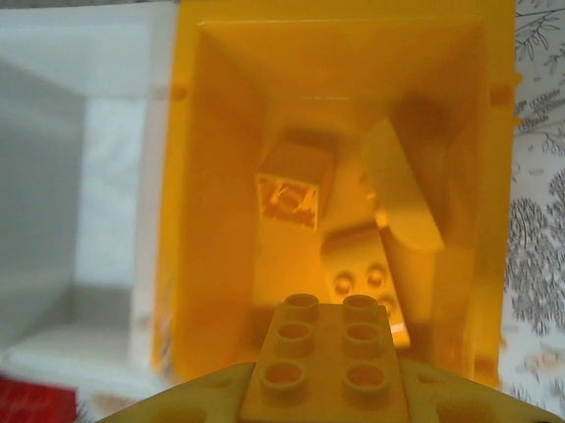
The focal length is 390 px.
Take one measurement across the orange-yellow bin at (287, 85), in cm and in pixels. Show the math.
True span: about 12.2 cm
Edge pixels: (164, 185), (508, 192)
Span in pixels = sqrt((508 - 164)^2 + (192 - 185)^2) = 344 px
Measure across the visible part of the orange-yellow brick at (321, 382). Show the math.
True span: about 3.1 cm
Edge pixels: (250, 382), (401, 382)
Span in pixels = 401 - 250 = 151 px
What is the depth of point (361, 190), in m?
0.206
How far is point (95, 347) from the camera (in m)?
0.204
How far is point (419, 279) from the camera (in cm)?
20.1
